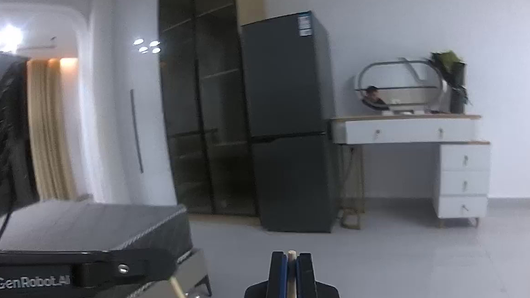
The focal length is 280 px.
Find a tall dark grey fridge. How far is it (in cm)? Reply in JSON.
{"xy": [288, 79], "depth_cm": 161.9}
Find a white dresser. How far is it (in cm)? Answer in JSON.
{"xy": [463, 168], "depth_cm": 148.4}
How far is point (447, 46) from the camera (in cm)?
167.9
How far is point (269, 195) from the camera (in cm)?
187.1
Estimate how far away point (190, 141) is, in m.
2.085
